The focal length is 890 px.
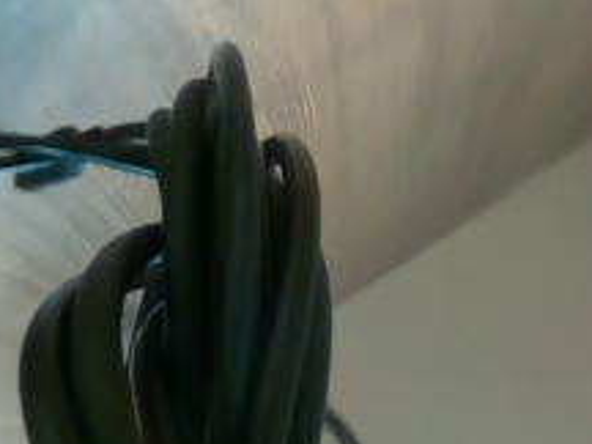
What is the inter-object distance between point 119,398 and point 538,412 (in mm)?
876

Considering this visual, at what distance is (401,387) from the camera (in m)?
0.916

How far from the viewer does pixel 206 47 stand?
0.317m

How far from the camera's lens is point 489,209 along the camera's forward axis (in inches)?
36.95

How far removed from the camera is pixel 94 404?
2.99 inches

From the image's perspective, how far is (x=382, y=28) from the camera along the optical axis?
389mm

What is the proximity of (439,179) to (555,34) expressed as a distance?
0.181 metres

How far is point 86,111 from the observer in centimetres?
30.6

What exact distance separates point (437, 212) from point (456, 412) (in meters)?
0.231

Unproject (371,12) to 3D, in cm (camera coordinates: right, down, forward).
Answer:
(3.1, -8.7, 36.7)

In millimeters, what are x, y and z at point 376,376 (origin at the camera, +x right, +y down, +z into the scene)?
(80, 155, 921)

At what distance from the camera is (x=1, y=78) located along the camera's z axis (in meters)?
0.261

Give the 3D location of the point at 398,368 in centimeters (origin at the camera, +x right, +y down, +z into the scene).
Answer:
(10.2, 14.7, 92.0)

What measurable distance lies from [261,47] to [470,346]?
2.086 ft

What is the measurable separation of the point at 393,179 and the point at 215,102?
20.67 inches

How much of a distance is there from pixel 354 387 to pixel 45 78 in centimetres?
69.4

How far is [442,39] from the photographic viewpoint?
1.444ft

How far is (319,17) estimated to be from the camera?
34.5 centimetres
